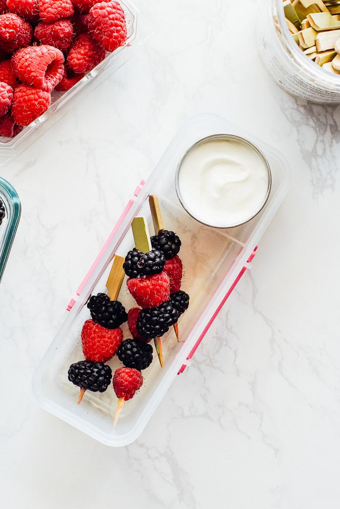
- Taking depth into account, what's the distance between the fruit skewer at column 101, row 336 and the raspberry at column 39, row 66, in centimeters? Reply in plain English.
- The raspberry at column 39, row 66 lies at a distance from the fruit skewer at column 101, row 336 of about 16 cm.
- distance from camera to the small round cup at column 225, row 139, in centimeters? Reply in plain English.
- The depth of the small round cup at column 225, row 139 is 34 cm.
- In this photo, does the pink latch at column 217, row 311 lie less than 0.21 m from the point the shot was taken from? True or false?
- False
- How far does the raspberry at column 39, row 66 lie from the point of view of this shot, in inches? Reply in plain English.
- The camera is separated from the raspberry at column 39, row 66 by 12 in.
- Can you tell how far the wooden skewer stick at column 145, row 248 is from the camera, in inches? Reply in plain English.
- The wooden skewer stick at column 145, row 248 appears at a camera distance of 13 in.
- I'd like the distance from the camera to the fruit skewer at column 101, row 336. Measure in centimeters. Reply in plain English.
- The camera sees the fruit skewer at column 101, row 336 at a depth of 34 cm.
